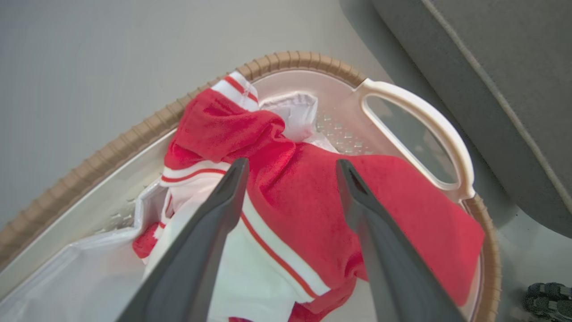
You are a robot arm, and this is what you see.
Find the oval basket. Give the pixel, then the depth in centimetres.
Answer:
(415, 107), 14 centimetres
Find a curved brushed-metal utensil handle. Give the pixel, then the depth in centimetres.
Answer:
Curved brushed-metal utensil handle not visible.
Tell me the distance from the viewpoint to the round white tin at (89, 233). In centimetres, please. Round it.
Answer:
Not in this picture.
